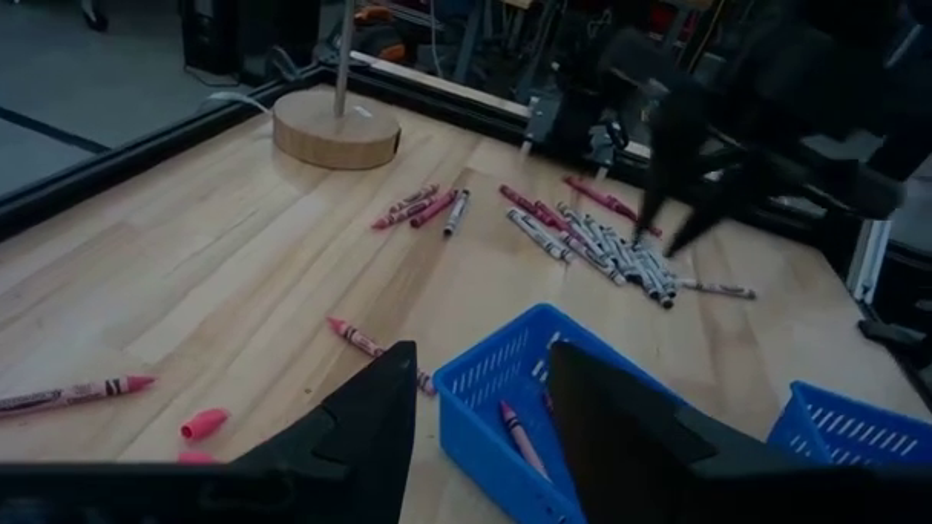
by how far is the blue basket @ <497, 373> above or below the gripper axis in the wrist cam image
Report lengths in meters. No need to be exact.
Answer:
down: 0.11 m
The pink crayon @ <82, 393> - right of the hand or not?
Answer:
nope
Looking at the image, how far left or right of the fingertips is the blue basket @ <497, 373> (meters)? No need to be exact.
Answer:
right: 0.02 m
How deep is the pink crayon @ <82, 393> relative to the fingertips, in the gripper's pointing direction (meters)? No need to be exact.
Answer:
0.13 m
